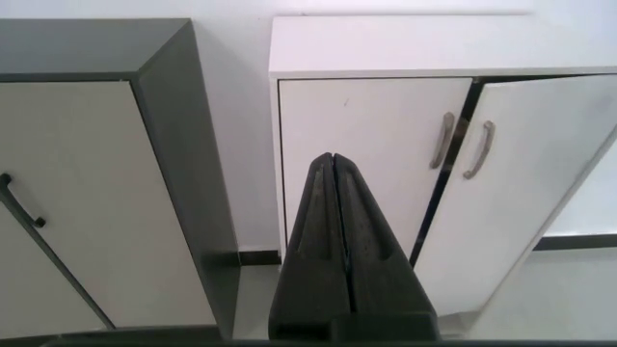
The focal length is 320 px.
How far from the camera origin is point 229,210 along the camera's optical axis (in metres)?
1.000

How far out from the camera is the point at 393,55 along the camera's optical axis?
0.472 metres

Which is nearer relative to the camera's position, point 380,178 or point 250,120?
point 380,178

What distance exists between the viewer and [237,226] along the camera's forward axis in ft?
3.525

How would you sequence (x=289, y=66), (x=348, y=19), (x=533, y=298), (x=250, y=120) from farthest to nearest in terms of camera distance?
(x=533, y=298), (x=250, y=120), (x=348, y=19), (x=289, y=66)

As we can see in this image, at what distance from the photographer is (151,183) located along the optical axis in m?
0.543

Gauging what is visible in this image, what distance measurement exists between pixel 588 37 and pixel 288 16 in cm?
56.2

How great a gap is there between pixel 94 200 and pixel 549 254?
60.64 inches

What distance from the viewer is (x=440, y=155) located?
0.527m

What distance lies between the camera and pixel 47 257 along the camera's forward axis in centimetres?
65.5

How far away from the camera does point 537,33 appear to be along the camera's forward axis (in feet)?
1.930

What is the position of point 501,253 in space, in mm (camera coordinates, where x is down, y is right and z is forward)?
(176, 456, 735)

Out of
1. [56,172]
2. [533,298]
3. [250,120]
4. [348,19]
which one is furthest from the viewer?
[533,298]

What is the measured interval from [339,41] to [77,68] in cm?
38.5

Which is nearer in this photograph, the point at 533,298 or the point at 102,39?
the point at 102,39

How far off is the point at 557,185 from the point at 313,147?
0.482 m

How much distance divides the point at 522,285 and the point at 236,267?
103.7 cm

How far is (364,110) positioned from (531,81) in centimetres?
24.6

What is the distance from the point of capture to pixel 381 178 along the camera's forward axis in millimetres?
561

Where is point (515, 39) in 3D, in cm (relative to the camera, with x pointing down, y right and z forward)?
(-24.4, 37.0, 55.6)

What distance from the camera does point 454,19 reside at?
26.41 inches

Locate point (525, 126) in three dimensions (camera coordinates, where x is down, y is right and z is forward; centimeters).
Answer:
(-8.2, 35.5, 50.9)

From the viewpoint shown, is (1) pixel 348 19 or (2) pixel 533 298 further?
(2) pixel 533 298
